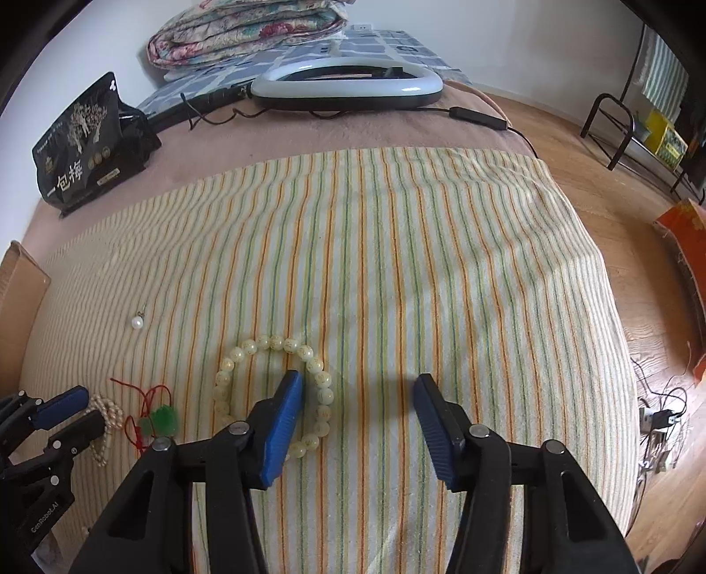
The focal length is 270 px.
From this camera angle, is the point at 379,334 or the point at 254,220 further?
the point at 254,220

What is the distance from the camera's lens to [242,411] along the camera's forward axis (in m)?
0.116

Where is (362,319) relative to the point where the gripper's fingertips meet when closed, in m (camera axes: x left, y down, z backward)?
(-0.003, -0.030, -0.003)

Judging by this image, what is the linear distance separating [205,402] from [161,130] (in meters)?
0.426

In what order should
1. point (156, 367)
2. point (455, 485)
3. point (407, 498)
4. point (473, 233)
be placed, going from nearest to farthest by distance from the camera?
point (455, 485) → point (407, 498) → point (156, 367) → point (473, 233)

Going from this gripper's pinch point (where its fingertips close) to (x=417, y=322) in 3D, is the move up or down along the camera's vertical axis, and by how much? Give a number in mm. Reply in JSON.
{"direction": "up", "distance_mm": 28}

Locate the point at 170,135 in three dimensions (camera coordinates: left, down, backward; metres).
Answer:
(0.266, -0.247, -0.264)

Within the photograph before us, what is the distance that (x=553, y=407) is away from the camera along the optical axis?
0.110m

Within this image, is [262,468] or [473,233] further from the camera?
[473,233]

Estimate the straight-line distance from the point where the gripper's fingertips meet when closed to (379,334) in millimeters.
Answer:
25

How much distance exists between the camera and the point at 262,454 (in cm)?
6.7

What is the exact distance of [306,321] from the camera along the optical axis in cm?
13.4

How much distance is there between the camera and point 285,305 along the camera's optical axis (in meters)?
0.137

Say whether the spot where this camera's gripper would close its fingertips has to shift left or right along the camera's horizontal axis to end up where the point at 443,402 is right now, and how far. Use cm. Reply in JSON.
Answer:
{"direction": "right", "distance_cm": 3.1}

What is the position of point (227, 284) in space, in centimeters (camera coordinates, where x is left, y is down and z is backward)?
(7.3, -1.3, -14.4)

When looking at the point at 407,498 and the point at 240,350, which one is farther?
the point at 240,350

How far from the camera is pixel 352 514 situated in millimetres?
96

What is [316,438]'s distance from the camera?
0.110 meters

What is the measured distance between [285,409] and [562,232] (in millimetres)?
214

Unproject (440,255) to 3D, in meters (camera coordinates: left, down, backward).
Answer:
(-0.048, -0.029, -0.147)

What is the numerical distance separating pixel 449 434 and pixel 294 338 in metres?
0.085

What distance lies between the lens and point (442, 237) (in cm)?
15.3

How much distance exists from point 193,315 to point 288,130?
0.669 ft

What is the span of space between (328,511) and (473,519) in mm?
81

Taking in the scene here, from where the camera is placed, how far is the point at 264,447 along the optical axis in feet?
0.228

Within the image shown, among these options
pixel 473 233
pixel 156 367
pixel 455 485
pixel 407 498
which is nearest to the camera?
pixel 455 485

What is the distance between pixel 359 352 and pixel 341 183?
118 mm
